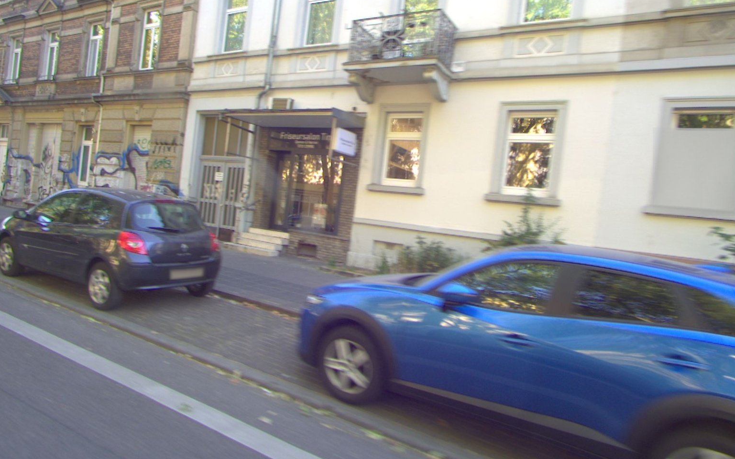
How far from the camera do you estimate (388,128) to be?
1143cm

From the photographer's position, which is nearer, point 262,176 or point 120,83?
point 262,176

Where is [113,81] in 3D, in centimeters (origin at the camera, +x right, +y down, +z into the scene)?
(-906, -507, 1682)

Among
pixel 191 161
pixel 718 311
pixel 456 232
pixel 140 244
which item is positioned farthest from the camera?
pixel 191 161

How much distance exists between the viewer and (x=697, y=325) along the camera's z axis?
9.47 feet

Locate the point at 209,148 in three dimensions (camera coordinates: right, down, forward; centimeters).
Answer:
(-488, -242, 1459)

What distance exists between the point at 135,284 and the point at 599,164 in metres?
8.07

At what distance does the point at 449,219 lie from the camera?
10.4 metres

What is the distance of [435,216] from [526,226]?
206 cm

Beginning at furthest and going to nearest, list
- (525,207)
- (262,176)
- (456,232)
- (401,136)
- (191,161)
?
(191,161) → (262,176) → (401,136) → (456,232) → (525,207)

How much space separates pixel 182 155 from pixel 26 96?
11026mm

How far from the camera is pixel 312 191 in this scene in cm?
1558

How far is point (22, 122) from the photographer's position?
67.5 feet

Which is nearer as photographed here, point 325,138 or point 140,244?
point 140,244

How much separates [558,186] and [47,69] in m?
21.1

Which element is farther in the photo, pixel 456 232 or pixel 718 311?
pixel 456 232

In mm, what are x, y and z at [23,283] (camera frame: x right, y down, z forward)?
(-5104, 781, 6981)

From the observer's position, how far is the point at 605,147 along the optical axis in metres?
8.85

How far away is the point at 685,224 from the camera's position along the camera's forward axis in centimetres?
818

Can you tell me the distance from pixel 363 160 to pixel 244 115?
3155 mm

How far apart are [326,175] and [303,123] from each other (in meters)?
4.46

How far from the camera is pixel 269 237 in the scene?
1276 cm

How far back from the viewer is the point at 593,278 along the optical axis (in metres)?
3.29
